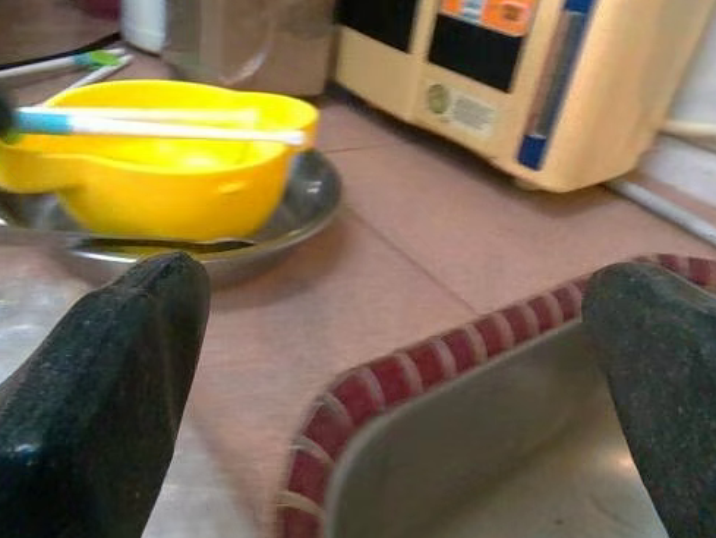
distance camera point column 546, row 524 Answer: 0.359 meters.
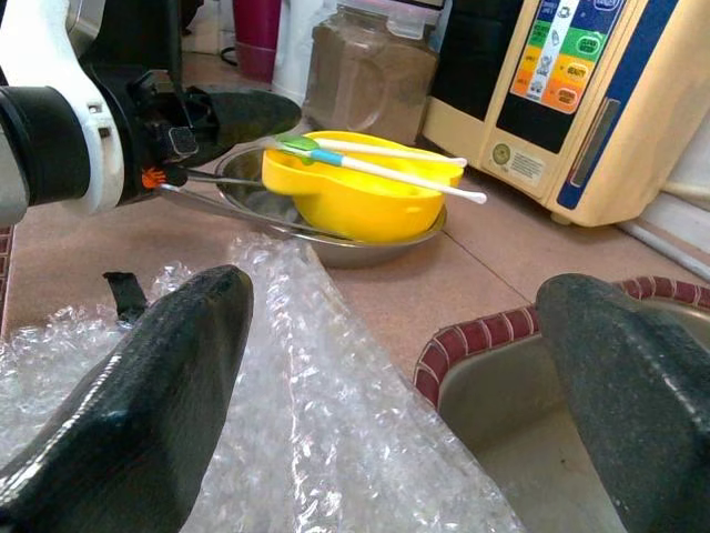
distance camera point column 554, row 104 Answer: 0.362 meters.
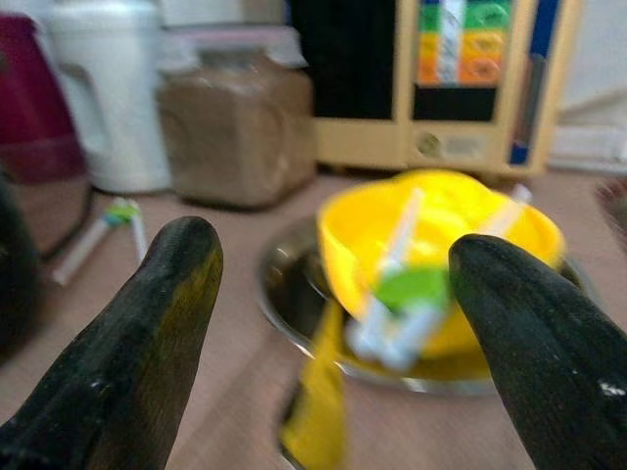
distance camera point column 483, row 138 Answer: 0.341 meters.
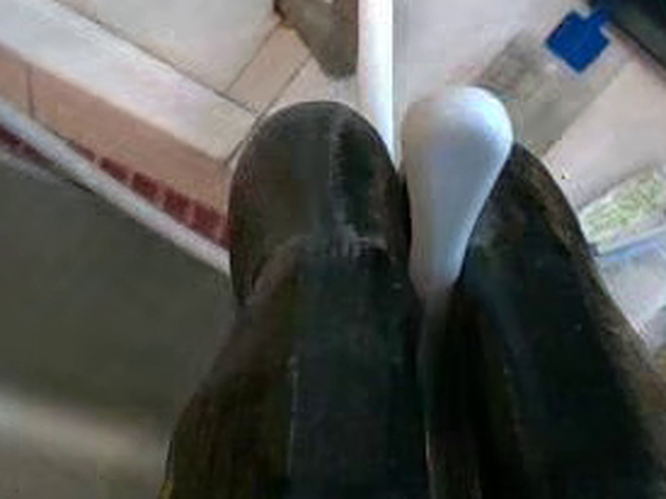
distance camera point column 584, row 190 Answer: 0.651 meters.
